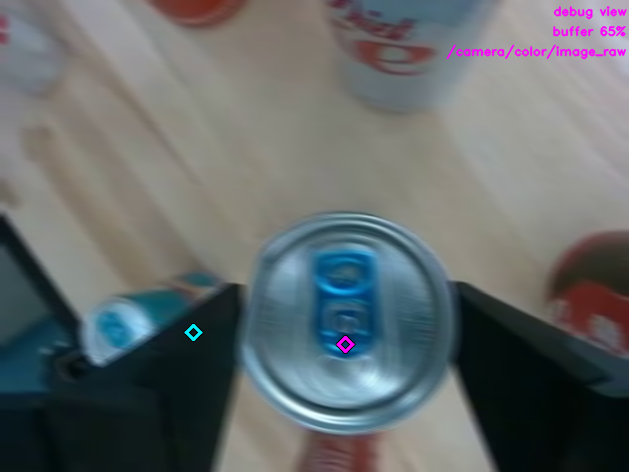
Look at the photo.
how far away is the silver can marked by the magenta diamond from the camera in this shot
10.1 centimetres

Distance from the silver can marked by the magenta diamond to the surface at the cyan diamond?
3.9 centimetres

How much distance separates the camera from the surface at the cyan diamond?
7.7 centimetres

